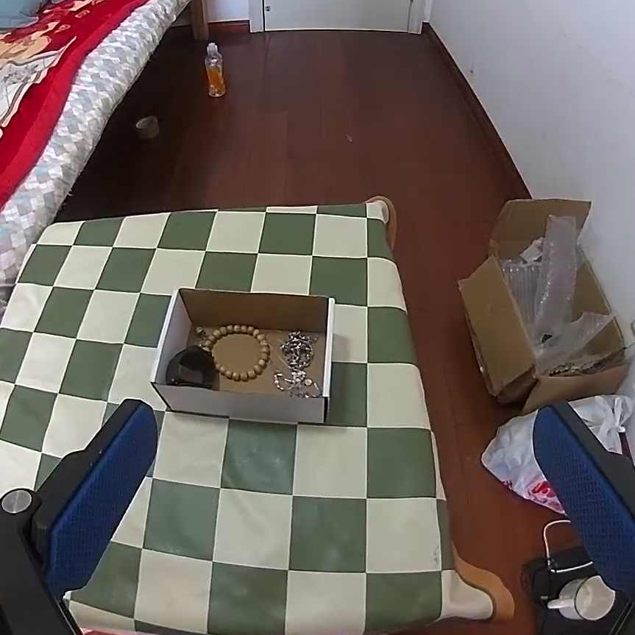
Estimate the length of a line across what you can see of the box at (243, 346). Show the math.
Physical span ~ 13.4 cm
Endpoints: (239, 418), (246, 293)
Apparent span = sqrt((246 - 239)**2 + (418 - 293)**2) = 125 px
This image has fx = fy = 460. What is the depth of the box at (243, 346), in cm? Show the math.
Depth = focal length * physical span / apparent span = 460 * 13.4 / 125 = 49.3 cm
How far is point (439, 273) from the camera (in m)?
1.15
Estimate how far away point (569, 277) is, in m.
0.94
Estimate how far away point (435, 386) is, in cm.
95.3
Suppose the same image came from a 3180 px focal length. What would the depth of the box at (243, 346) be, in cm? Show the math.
Depth = focal length * physical span / apparent span = 3180 * 13.4 / 125 = 340.9 cm
